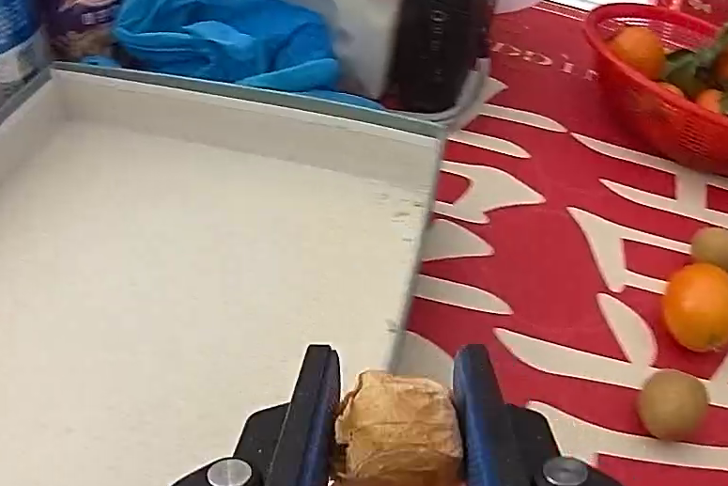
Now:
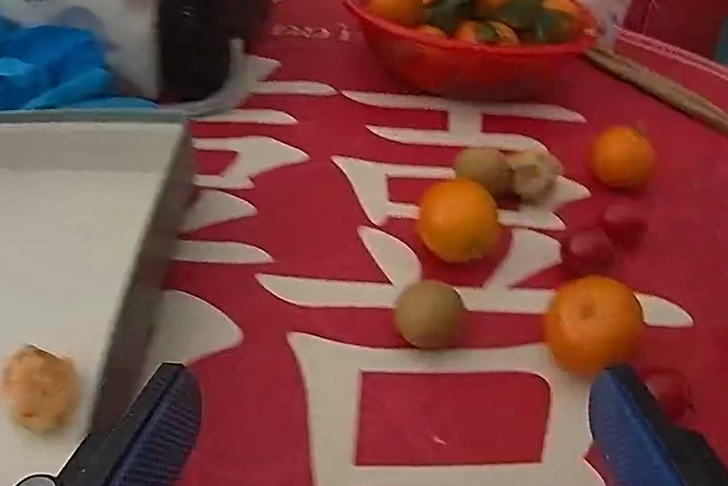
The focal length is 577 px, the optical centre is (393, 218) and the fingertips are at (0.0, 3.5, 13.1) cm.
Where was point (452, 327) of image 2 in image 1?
[695, 424]
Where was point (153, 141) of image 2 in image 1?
[406, 152]
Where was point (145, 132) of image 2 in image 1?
[395, 140]
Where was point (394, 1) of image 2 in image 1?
[642, 50]
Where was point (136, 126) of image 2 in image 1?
[384, 131]
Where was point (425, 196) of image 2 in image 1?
[676, 276]
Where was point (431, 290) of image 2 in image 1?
[679, 381]
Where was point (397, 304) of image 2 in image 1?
[643, 388]
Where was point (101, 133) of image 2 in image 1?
[341, 130]
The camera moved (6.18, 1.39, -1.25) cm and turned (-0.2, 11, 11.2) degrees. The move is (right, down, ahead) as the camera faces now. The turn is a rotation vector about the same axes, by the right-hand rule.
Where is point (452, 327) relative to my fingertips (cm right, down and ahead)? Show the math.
Same point in image 1: (695, 424)
Lens distortion: too large to triangulate
Depth by eye: about 20.5 cm
Right of the camera = (x - centre x) * depth / focal length = (452 - 393) * 20.5 / 577 = 2.1 cm
Down from the camera = (y - centre y) * depth / focal length = (327 - 218) * 20.5 / 577 = 3.9 cm
From the fingertips = (right, down, depth) - fingertips = (2.1, 3.9, 20.5) - (0.0, 3.5, 13.1) = (2.1, 0.4, 7.4) cm
Between the fingers? no
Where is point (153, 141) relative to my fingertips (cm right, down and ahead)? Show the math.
Same point in image 1: (406, 152)
Lens distortion: too large to triangulate
Depth by eye: about 25.4 cm
Right of the camera: about -11.3 cm
Down from the camera: about -3.6 cm
From the fingertips = (right, down, depth) - fingertips = (-11.3, -3.6, 25.4) - (0.0, 3.5, 13.1) = (-11.3, -7.1, 12.3) cm
Between the fingers? no
